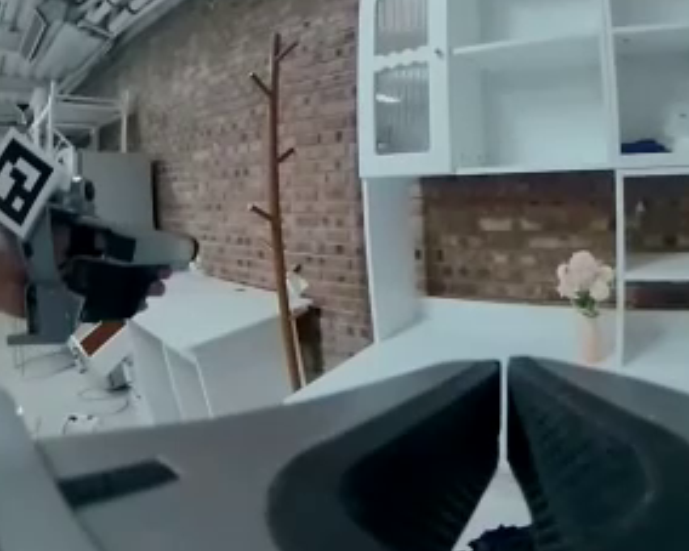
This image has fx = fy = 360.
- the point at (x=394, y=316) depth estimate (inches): 48.3
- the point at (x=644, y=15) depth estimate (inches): 23.4
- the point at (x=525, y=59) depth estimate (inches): 30.3
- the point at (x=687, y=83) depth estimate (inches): 22.4
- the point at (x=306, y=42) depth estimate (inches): 60.0
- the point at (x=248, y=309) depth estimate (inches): 68.1
